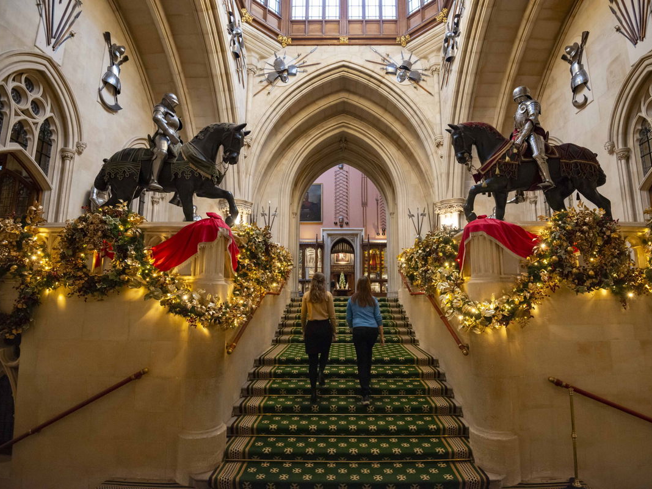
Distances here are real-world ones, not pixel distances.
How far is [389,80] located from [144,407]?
1060 centimetres

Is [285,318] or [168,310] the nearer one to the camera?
[168,310]

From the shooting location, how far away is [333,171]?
20.7 meters

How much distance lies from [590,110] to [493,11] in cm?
323

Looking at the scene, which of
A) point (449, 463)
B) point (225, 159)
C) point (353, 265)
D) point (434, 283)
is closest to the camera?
point (449, 463)

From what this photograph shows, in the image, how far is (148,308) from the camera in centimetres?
371

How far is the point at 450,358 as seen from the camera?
14.6 ft

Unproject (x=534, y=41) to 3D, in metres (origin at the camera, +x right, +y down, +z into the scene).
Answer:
(4.85, -4.71, 8.75)

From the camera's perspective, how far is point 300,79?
11.4m

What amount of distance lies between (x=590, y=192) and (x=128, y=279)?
565cm

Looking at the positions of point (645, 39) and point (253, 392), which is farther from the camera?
point (645, 39)

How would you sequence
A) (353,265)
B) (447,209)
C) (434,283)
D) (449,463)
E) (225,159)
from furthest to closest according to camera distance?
(353,265) → (447,209) → (225,159) → (434,283) → (449,463)

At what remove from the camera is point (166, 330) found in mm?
3672

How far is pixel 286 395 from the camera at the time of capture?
4.47m

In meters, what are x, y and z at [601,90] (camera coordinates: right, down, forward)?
(5.20, -2.91, 7.05)

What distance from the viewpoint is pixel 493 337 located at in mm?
3459

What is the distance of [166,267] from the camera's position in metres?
3.71

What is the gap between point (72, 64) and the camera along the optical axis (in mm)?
6729

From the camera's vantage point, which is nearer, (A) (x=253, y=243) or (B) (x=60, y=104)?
(A) (x=253, y=243)

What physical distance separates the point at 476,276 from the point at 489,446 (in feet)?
4.95

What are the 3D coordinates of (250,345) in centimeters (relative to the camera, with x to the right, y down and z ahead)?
(-95, 128, 490)

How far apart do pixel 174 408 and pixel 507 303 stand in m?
3.17

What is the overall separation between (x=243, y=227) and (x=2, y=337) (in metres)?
2.65
